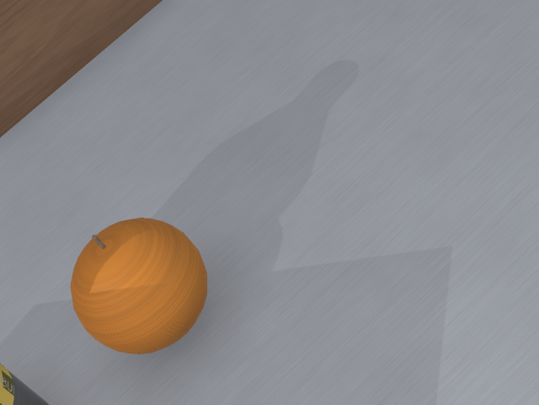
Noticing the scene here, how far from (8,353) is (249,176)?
0.198 metres

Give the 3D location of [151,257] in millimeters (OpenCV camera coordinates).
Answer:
(-64, 30, 503)

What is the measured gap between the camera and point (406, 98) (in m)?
0.591

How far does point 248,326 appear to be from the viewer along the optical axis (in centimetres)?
52.5

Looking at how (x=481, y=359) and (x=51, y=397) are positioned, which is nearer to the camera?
(x=481, y=359)

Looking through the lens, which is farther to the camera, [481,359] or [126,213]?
[126,213]

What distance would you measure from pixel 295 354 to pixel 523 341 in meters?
0.123

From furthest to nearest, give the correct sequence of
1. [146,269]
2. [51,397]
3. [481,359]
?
[51,397], [146,269], [481,359]

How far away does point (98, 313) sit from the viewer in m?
0.503

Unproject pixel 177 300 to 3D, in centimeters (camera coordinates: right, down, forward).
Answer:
(-5.0, 5.4, 50.6)

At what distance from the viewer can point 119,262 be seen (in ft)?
1.646

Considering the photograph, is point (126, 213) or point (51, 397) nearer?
point (51, 397)

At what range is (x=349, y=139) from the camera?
1.937 ft

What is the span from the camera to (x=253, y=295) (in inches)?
21.22

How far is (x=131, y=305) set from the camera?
0.497 metres

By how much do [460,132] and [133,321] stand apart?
21.9 centimetres

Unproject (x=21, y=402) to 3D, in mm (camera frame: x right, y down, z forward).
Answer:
(-140, 113, 522)

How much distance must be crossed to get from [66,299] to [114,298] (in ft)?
0.440

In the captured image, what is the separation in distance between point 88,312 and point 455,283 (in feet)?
0.651

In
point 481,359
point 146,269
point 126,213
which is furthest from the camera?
point 126,213

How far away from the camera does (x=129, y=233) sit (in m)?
0.514

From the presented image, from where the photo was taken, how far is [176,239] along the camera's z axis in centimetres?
52.0

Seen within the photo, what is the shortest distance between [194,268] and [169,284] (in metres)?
0.021
